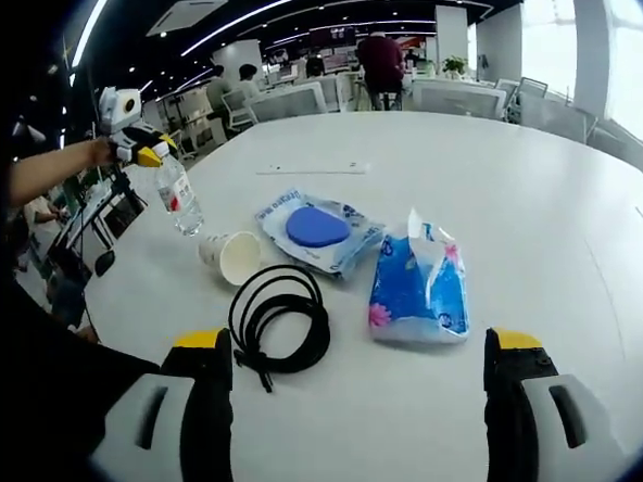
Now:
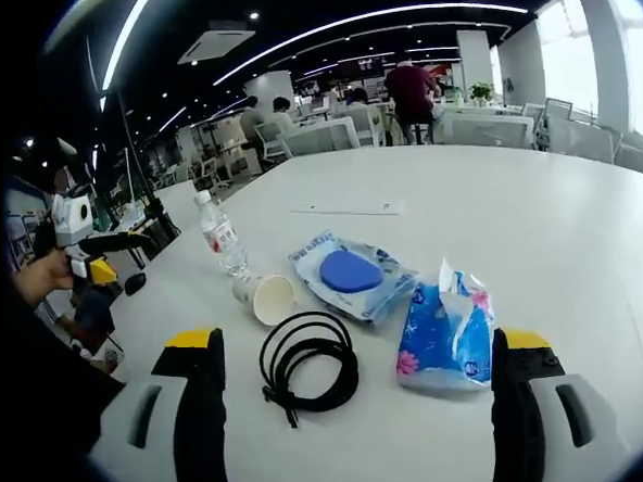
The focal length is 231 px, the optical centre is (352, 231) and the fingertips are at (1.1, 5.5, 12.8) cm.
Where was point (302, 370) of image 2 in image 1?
[272, 328]
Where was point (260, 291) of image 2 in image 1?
[226, 250]
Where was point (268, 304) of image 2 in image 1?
[235, 263]
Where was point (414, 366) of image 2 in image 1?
[387, 318]
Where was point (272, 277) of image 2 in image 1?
[238, 234]
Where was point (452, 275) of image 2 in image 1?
[421, 225]
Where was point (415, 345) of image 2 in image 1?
[386, 297]
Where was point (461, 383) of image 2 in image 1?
[436, 333]
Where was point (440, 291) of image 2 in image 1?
[409, 240]
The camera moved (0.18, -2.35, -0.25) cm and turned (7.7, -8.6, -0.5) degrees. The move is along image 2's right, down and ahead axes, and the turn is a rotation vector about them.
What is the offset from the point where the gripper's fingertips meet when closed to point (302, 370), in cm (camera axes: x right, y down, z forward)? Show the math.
Match in image 1: (272, 328)
Lens distortion: too large to triangulate
Depth: about 25.0 cm
Right of the camera: about -6.4 cm
Down from the camera: about 17.8 cm
Offset = (right, down, depth) - fingertips = (-6.4, 17.8, 25.0) - (1.1, 5.5, 12.8) = (-7.5, 12.3, 12.2) cm
Between the fingers? no
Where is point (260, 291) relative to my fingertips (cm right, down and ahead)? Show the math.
Match in image 1: (226, 250)
Lens distortion: too large to triangulate
Depth: about 30.0 cm
Right of the camera: about -13.0 cm
Down from the camera: about 8.6 cm
Offset = (right, down, depth) - fingertips = (-13.0, 8.6, 30.0) - (1.1, 5.5, 12.8) = (-14.1, 3.1, 17.2) cm
Between the fingers? no
